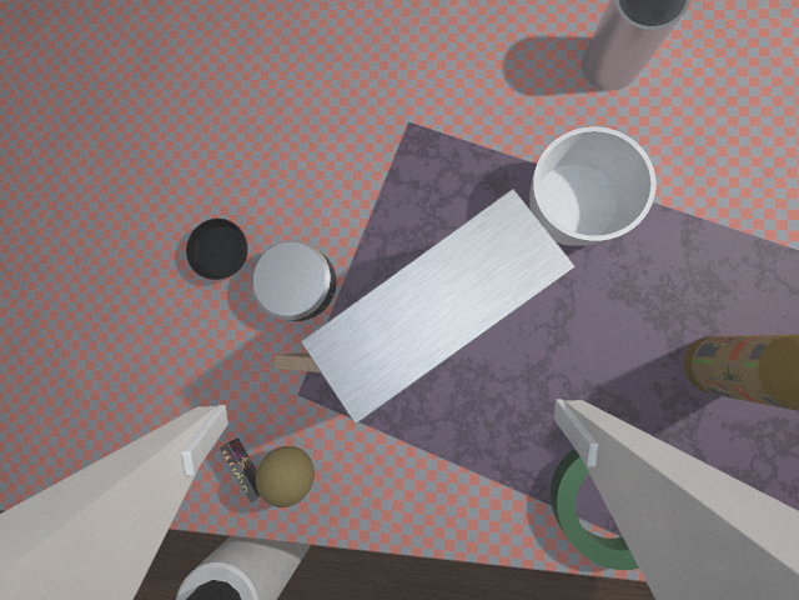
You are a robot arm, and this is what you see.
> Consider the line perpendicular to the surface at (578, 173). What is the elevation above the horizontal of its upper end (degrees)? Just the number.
90
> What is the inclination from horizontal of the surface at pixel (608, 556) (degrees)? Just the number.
1
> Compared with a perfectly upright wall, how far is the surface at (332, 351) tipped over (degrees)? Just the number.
90
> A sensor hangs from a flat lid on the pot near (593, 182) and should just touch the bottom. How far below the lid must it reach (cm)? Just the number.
5.4
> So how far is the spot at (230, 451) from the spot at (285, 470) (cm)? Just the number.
7.6
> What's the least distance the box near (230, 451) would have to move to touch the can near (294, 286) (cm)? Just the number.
13.8
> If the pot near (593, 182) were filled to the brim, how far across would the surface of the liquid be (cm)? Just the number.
10.0
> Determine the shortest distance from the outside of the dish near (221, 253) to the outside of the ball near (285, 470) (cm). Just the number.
19.0
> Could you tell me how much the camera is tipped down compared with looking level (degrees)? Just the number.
82
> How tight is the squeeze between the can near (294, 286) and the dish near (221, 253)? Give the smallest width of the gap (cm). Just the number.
2.2
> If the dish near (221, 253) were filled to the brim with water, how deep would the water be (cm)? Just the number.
1.3
